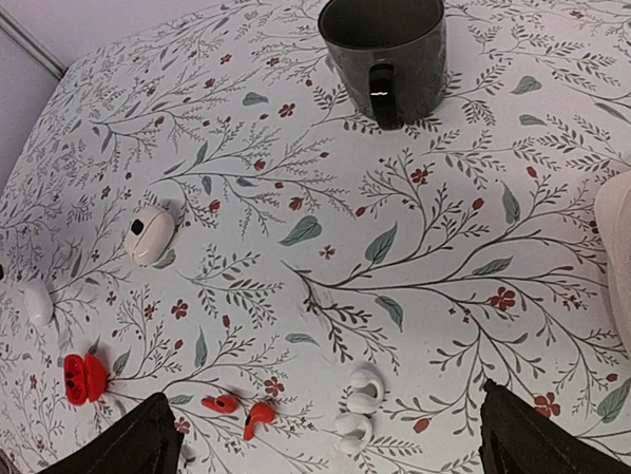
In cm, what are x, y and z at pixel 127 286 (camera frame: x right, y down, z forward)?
(-17.9, 4.8, 30.9)

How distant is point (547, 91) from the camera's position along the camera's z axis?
0.241m

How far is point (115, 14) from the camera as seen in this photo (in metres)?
0.485

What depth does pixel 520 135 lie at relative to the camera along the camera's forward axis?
0.778 ft

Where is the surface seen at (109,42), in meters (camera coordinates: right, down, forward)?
(-0.407, -0.378, 0.555)

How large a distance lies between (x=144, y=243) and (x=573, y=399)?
0.344 metres

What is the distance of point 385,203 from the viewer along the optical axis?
0.255 meters

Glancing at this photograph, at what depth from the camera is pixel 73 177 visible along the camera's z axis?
414 millimetres

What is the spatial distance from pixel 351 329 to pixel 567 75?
28.2 centimetres

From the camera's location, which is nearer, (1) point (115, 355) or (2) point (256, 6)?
(1) point (115, 355)

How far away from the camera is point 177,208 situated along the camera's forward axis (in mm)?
320

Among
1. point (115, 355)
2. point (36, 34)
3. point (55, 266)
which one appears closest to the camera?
point (115, 355)

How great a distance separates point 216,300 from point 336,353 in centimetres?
10.4

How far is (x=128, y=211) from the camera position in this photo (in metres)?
0.344

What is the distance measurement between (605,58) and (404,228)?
10.44 inches

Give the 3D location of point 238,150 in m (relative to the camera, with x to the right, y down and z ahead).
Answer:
(-0.071, -0.079, 0.320)

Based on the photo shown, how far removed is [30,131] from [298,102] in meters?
0.697

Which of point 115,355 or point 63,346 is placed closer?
point 115,355

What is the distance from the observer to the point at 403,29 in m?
0.250

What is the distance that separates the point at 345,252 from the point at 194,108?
249 millimetres

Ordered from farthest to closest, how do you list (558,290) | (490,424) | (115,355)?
1. (115,355)
2. (558,290)
3. (490,424)

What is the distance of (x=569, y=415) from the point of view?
6.43 inches
